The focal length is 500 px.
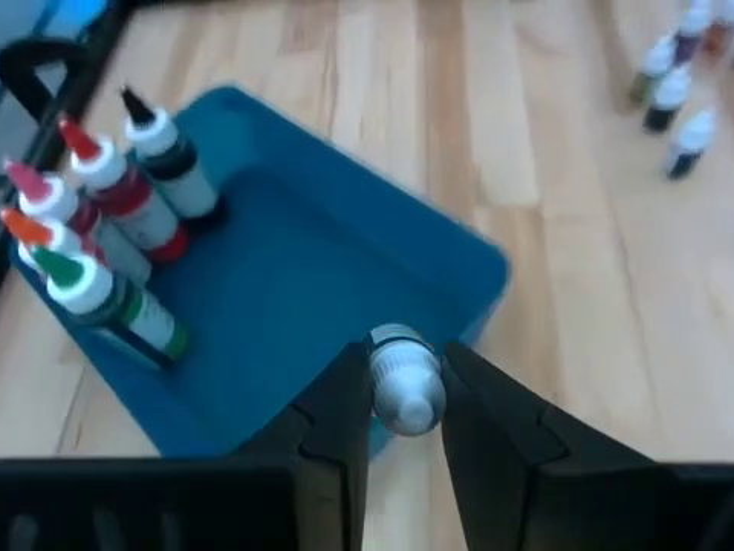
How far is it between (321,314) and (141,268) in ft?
0.425

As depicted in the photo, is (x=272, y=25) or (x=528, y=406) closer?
(x=528, y=406)

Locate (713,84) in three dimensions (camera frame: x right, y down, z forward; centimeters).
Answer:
(26.4, -14.5, 37.7)

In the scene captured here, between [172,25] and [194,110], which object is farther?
[172,25]

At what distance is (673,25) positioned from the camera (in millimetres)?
415

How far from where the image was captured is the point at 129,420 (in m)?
0.305

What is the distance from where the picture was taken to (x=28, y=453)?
302mm

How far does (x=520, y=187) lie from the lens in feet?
1.160

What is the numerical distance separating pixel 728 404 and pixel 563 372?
84 millimetres

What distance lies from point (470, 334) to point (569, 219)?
0.138m

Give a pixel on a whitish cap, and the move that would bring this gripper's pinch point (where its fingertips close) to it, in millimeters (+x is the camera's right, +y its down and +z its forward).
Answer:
(405, 380), offset (-2, 0, -16)

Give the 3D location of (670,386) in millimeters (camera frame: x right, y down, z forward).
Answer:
(167, 61, 271)

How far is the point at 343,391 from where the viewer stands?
8.0cm

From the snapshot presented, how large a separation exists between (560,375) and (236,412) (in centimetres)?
19.2

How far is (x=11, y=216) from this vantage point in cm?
24.1

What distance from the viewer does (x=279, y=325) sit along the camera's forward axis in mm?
323

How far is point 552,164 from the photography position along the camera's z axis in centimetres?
36.0
